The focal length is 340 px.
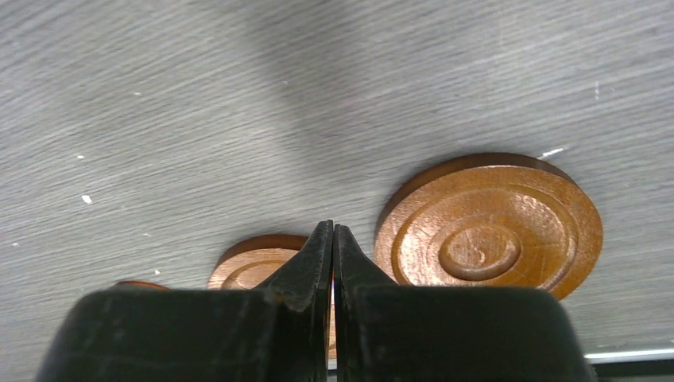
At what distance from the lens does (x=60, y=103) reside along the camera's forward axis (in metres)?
0.163

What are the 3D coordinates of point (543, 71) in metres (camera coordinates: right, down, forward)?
(0.080, -0.047, 0.133)

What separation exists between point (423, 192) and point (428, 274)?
0.177ft

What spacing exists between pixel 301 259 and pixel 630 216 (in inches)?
6.53

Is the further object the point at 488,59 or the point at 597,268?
the point at 597,268

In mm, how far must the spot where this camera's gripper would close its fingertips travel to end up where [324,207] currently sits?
33

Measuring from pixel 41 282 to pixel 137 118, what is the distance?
0.576 ft

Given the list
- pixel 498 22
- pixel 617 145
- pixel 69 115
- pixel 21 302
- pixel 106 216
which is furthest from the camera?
pixel 21 302

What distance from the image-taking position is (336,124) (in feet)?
0.506

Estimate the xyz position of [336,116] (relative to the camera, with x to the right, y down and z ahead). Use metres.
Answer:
(-0.001, -0.033, 0.152)

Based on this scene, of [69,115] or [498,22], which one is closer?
[498,22]

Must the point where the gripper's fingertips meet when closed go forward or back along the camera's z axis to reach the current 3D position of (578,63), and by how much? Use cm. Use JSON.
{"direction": "back", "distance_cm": 2.0}

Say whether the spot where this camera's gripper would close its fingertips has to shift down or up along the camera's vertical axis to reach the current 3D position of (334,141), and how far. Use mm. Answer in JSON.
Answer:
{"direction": "up", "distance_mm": 40}

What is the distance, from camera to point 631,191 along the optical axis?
0.516 feet

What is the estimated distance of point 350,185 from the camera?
0.563 feet

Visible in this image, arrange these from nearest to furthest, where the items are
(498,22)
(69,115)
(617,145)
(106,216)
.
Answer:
(498,22) → (617,145) → (69,115) → (106,216)

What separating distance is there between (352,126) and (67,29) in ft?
0.416

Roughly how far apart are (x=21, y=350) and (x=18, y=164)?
0.226m

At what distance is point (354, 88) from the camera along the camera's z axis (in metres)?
0.145

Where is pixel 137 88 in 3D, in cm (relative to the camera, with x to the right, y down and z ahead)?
(-9.2, -4.7, 15.5)

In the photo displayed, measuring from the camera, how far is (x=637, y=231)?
0.555ft

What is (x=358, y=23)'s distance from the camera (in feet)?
0.428

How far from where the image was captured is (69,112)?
16.5 centimetres

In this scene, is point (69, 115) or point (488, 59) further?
point (69, 115)

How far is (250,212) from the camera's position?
0.617ft

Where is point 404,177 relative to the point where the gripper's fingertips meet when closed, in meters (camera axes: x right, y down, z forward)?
(0.035, -0.024, 0.016)
